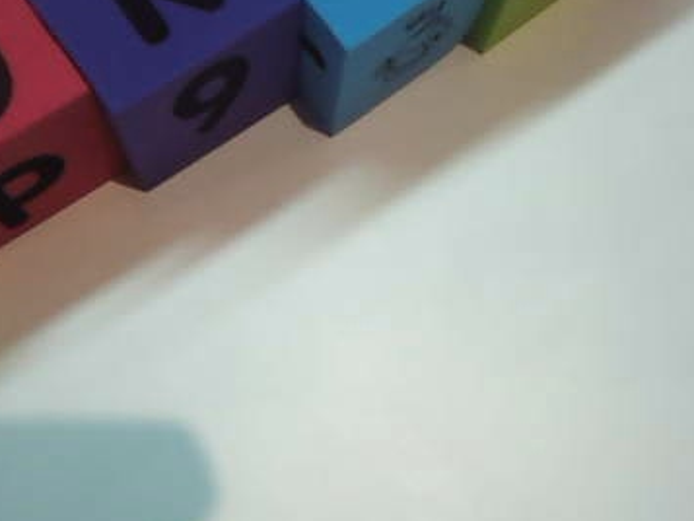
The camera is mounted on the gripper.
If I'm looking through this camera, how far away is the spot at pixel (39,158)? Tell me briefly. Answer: Roughly 0.208 m.
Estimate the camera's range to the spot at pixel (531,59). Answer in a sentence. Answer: It's 0.263 m away.
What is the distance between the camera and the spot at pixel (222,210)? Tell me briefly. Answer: Close to 0.244 m.
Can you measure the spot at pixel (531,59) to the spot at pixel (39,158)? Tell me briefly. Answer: Close to 0.142 m.
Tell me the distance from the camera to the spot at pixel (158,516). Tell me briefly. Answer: Depth: 0.223 m.
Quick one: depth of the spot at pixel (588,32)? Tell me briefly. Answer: About 0.266 m.
